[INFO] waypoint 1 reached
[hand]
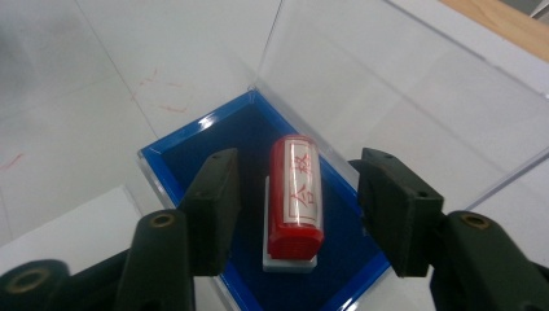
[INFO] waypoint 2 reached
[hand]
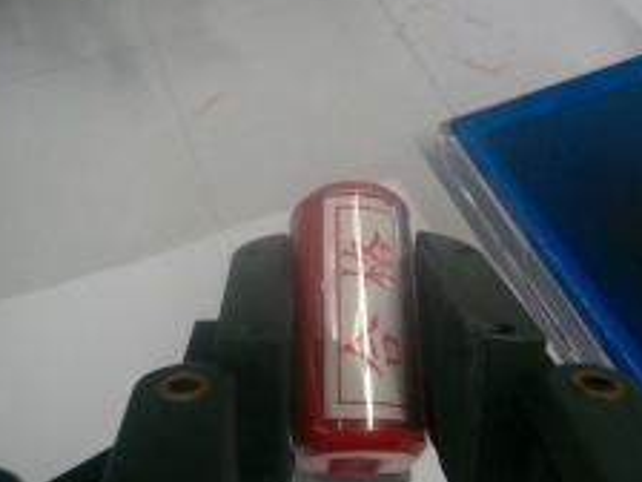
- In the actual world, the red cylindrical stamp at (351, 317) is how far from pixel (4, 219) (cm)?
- Roughly 16.1 centimetres.
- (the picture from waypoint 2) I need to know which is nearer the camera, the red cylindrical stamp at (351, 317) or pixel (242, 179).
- The red cylindrical stamp at (351, 317).
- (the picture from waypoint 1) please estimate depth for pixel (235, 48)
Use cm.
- Roughly 23.7 centimetres.
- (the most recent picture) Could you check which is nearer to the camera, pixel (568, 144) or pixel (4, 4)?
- Pixel (568, 144).
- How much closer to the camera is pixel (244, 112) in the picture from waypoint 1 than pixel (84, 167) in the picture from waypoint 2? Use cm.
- 3.0 centimetres.
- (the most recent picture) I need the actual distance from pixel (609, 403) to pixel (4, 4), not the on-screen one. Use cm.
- Roughly 27.3 centimetres.
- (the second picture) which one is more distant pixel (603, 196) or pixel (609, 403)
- Pixel (603, 196).
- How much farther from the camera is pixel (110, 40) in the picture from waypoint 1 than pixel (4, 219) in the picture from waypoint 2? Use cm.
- 3.5 centimetres.
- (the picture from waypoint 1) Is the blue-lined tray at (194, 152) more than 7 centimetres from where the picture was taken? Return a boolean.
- True
